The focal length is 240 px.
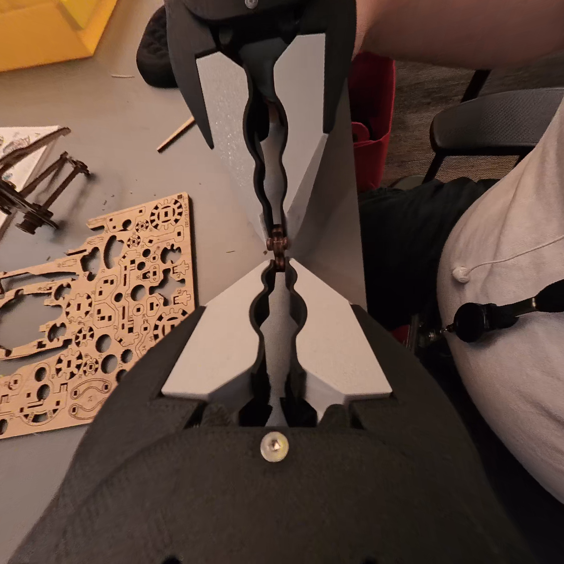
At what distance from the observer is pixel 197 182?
20.9 centimetres

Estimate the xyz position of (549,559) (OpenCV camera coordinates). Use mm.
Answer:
(214, 221, 189)

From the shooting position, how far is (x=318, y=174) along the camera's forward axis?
192mm

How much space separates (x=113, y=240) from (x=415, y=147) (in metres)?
1.188

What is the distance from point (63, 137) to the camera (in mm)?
261

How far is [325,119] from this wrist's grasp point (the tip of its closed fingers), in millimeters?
78

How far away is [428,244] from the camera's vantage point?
28.3cm

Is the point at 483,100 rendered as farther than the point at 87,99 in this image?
Yes

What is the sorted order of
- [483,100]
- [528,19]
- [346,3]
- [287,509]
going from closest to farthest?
1. [287,509]
2. [346,3]
3. [528,19]
4. [483,100]

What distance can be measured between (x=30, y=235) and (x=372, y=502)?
0.321 m

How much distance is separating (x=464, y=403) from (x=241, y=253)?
262 millimetres

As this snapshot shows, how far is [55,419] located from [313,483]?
207mm

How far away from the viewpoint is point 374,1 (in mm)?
161

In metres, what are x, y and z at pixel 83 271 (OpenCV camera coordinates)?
(-0.163, -0.008, 0.194)

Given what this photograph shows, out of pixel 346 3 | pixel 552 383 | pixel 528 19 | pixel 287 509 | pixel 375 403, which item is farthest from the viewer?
pixel 528 19

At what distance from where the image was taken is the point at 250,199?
0.446 ft

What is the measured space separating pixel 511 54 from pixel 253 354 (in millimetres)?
327

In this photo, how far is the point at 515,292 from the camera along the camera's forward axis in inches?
6.36

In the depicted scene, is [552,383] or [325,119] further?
[552,383]

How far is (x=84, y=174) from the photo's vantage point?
0.236 meters

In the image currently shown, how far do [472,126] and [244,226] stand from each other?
0.332m

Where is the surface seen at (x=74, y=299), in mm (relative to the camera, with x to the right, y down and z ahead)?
(-165, 14, 188)

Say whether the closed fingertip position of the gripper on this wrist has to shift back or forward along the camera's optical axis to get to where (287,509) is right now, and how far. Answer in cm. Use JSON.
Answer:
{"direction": "back", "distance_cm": 11.1}

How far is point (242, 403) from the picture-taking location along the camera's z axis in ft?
0.247

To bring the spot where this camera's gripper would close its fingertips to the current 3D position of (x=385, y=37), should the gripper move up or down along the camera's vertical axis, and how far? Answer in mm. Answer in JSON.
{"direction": "up", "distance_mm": 180}

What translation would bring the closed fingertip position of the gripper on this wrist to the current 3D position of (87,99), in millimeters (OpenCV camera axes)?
(-225, -198, 122)
